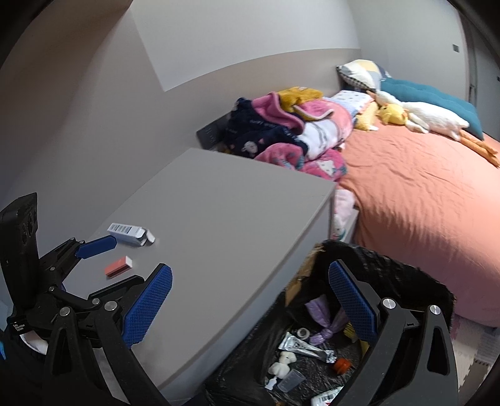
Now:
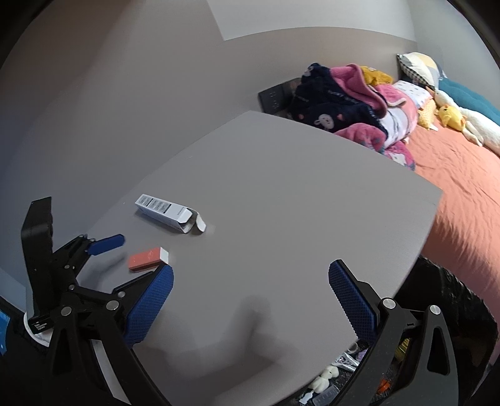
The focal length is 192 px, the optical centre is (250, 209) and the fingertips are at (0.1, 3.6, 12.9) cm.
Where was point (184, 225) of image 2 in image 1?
[141, 240]
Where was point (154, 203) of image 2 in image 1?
[120, 228]
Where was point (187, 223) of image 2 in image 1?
[142, 238]
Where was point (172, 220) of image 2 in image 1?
[132, 237]
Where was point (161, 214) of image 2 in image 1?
[125, 234]
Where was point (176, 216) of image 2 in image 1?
[135, 233]
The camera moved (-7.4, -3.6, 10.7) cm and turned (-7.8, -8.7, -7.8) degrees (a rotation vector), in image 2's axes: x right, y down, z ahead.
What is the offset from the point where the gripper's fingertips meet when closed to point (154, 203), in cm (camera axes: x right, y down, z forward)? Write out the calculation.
Same point in image 1: (120, 228)
Lens distortion: large, but it has little effect on this depth
Without the rotation = (120, 228) rotated by (7.8, 8.7, 7.8) degrees = (159, 187)
Shift in y = 187 - 203 = -16 px
Pixels from centre = 187 - 209 = -22 px
Depth = (focal length * move down - pixels from centre * move ahead) / shift = (192 * (-3.6) - (-22) * 10.7) / (-16) = (-691.2 - (-235.4)) / (-16) = -455.8 / (-16) = 28.5 cm
Right of the camera ≈ -15.5 cm
Down from the camera ≈ -1.0 cm
From the fingertips = (right, down, depth) - fingertips = (-15.5, -1.0, 28.5) - (0.1, 3.6, 12.9) = (-15.6, -4.6, 15.6) cm
Would the fingertips close on that exact spot? no
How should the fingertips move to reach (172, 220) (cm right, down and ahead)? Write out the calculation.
Same point in image 1: (132, 237)
Lens distortion: large, but it has little effect on this depth
Without the rotation = (132, 237) rotated by (7.8, 8.7, 7.8) degrees = (169, 197)
Shift in y = 197 - 220 = -23 px
Pixels from centre = 197 - 209 = -12 px
Depth = (focal length * move down - pixels from centre * move ahead) / shift = (192 * (-3.6) - (-12) * 10.7) / (-23) = (-691.2 - (-128.4)) / (-23) = -562.8 / (-23) = 24.5 cm
Right of the camera ≈ -10.6 cm
Down from the camera ≈ 1.4 cm
From the fingertips = (right, down, depth) - fingertips = (-10.6, 1.4, 24.5) - (0.1, 3.6, 12.9) = (-10.7, -2.2, 11.6) cm
Would the fingertips close on that exact spot? no
